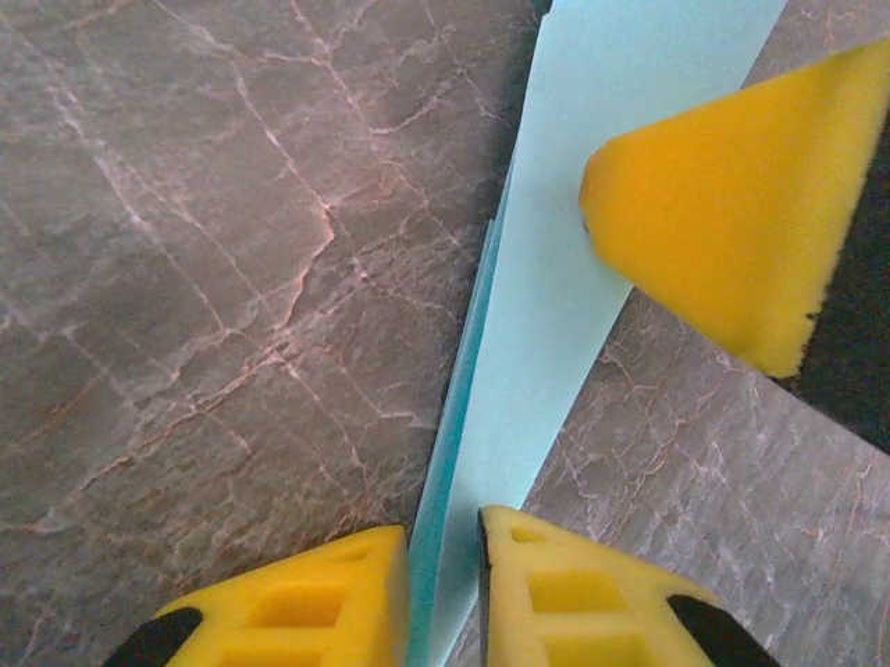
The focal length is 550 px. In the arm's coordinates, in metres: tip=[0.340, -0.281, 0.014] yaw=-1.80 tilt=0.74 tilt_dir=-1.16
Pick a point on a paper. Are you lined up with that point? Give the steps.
Paper: pixel (619, 66)
Spot straight below the gripper: (441, 535)
Gap right in the image ≈ 0.042 m
Gap up in the image ≈ 0.088 m
Image right, in the arm's axes = (cos(yaw), sin(yaw)) = (cos(-1.80), sin(-1.80)) = (-0.227, -0.974)
Image up, in the arm's axes = (-sin(yaw), cos(yaw)) = (0.974, -0.227)
Move = gap right · image right + gap up · image up = 0.042 · (-0.227, -0.974) + 0.088 · (0.974, -0.227) = (0.076, -0.061) m
Goal = tip + move = (0.340, -0.281) + (0.076, -0.061) = (0.416, -0.342) m
Distance to move = √(0.076² + (-0.061)²) = 0.097 m
Lined up (within 0.02 m)? 0.097 ≥ 0.02, so no
